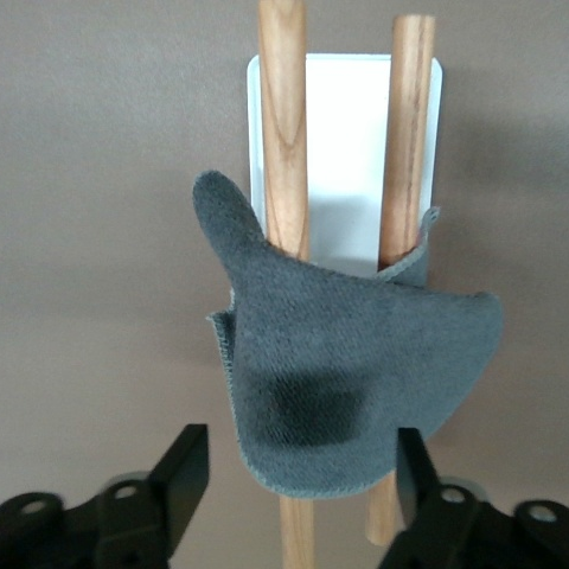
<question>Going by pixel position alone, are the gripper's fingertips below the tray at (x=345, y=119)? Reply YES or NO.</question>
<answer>YES</answer>
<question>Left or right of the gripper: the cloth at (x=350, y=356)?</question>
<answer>right</answer>
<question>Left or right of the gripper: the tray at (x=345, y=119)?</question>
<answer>right</answer>
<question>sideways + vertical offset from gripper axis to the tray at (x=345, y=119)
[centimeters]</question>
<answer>right by 1.8 centimeters; up by 14.6 centimeters</answer>
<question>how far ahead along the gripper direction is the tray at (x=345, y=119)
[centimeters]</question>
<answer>9.4 centimeters</answer>
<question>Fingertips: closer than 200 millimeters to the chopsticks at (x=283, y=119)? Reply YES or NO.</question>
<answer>YES</answer>
